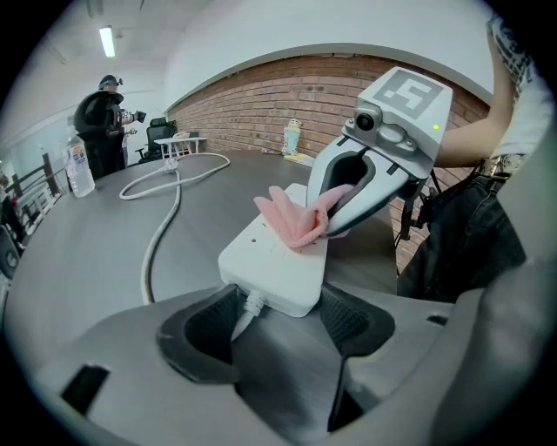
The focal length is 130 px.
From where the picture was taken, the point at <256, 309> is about 0.09 m away.
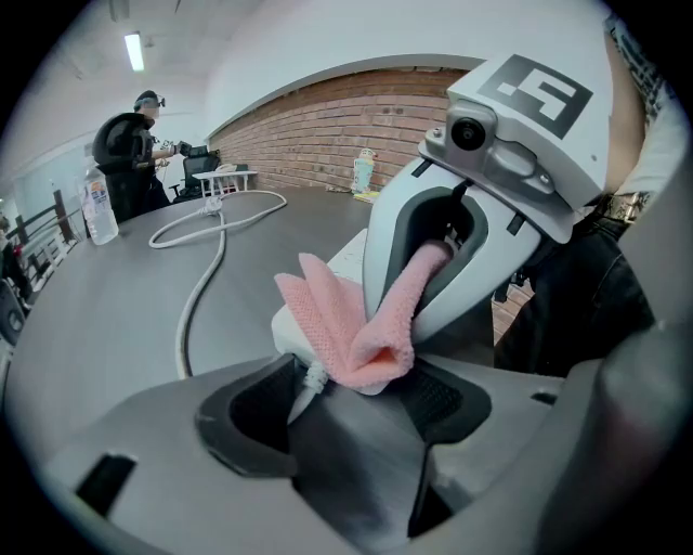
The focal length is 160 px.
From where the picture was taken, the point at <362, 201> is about 0.64 m away.
